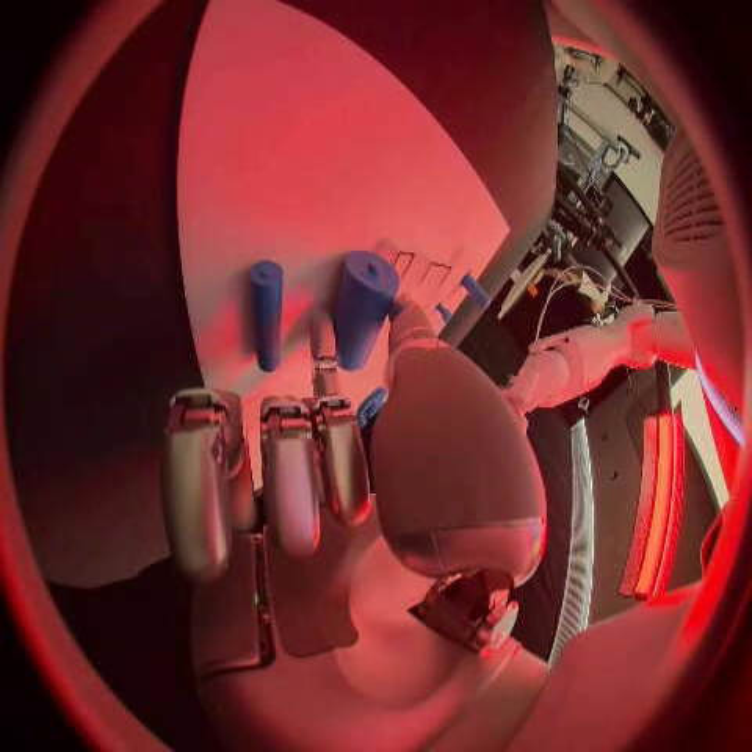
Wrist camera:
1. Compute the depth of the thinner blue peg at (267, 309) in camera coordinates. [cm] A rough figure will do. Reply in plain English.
The distance between the lens and the thinner blue peg at (267, 309) is 8 centimetres.
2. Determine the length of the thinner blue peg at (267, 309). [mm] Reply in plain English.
The maximum extent of the thinner blue peg at (267, 309) is roughly 50 millimetres.
